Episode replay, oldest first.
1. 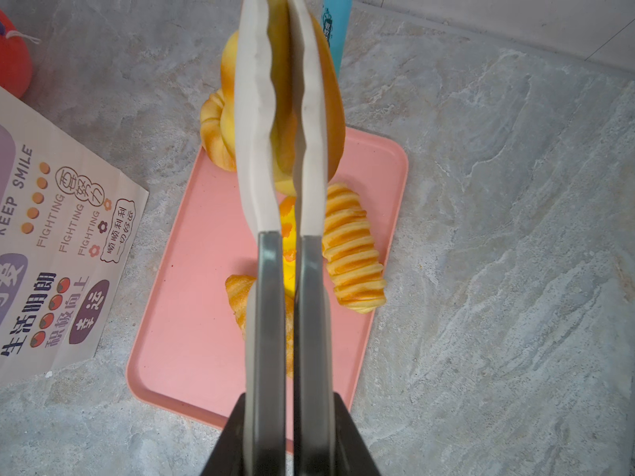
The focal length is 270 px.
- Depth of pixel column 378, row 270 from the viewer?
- 30.4 cm.
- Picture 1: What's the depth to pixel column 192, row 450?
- 29.1 cm.
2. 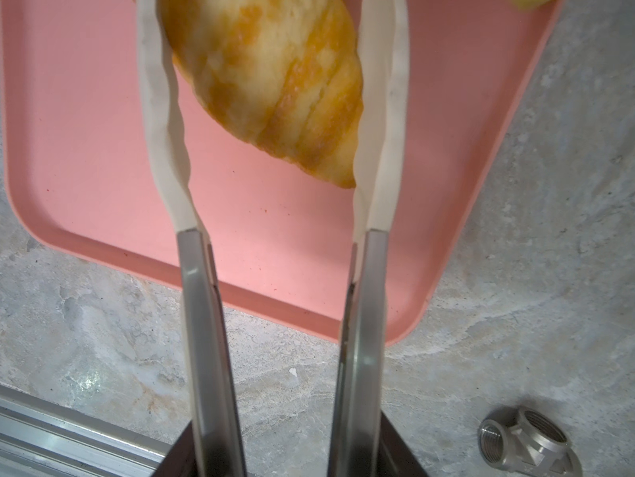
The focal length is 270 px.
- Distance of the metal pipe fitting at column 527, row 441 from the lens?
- 17.3 cm.
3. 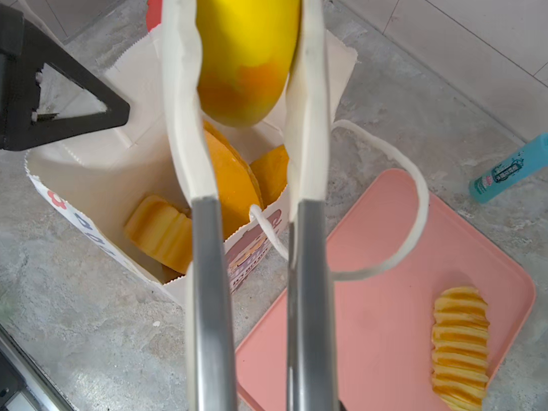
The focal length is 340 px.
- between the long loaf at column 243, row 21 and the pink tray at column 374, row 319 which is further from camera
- The pink tray.
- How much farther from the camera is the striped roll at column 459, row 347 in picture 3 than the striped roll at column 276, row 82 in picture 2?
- 30.9 cm.
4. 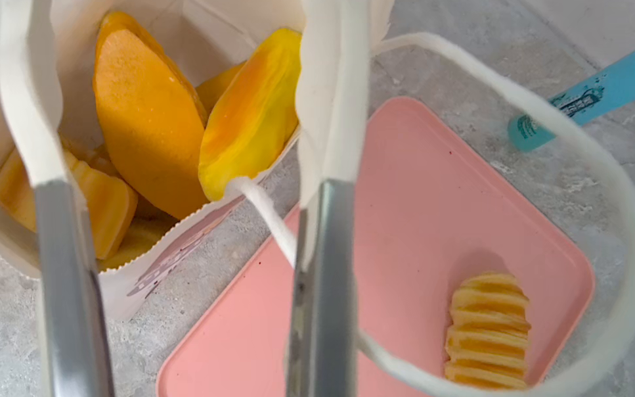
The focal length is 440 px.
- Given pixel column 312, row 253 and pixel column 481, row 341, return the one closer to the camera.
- Pixel column 312, row 253.
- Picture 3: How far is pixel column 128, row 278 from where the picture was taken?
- 44.7 cm.
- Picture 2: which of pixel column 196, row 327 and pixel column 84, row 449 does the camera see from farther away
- Pixel column 84, row 449.
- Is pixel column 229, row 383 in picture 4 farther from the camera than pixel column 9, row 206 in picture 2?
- Yes.
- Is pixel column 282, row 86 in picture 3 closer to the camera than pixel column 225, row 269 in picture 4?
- Yes.
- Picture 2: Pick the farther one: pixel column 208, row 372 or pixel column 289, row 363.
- Pixel column 289, row 363.
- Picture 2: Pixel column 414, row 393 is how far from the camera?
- 18.9 cm.
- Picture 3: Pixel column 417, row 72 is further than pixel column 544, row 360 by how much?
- 14.9 cm.
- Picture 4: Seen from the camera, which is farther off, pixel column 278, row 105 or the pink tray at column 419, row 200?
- The pink tray at column 419, row 200.
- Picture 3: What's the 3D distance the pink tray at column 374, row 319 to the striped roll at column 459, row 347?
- 10.2 cm.
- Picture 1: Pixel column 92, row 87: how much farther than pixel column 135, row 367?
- 6.5 cm.
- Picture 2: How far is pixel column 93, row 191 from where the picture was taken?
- 16.1 cm.
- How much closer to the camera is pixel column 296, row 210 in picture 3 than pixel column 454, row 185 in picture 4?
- 42.5 cm.
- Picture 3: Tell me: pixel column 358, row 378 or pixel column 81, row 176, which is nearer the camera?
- Pixel column 81, row 176.
